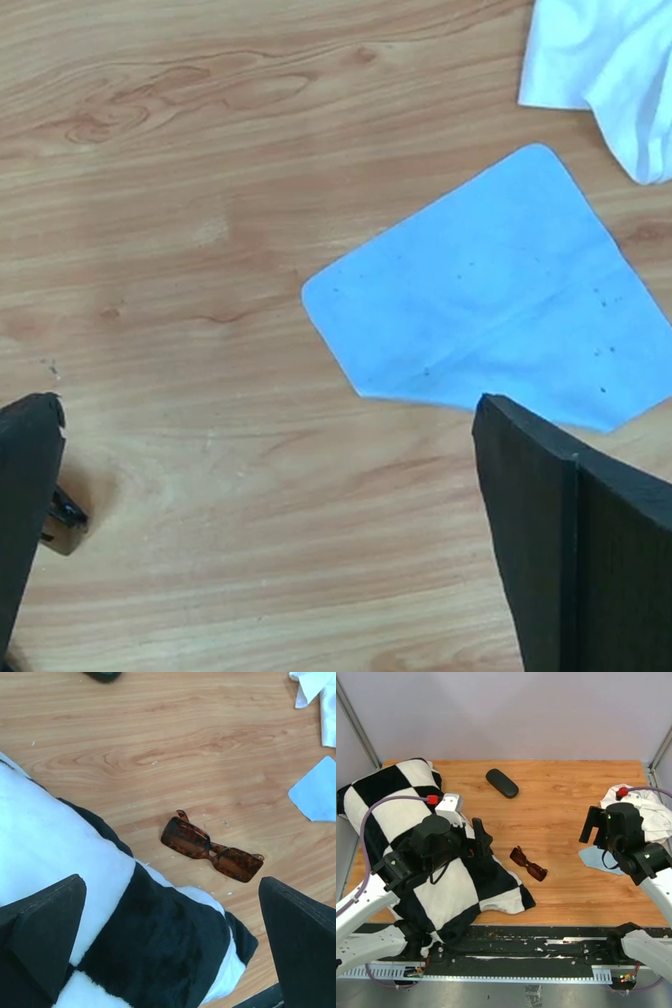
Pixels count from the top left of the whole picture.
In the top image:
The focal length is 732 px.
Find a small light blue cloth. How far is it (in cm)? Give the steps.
Position in the image: (497, 299)
Edge pixels: (387, 400), (623, 256)
Apparent size = √((623 - 387)² + (400 - 256)²) = 276 px
Physical size ≈ 13.0 cm
Distance = focal length × physical size / apparent size = 732 × 13.0 / 276 = 34.5 cm
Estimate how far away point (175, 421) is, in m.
0.366
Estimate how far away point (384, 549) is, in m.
0.346
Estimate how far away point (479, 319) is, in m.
0.347
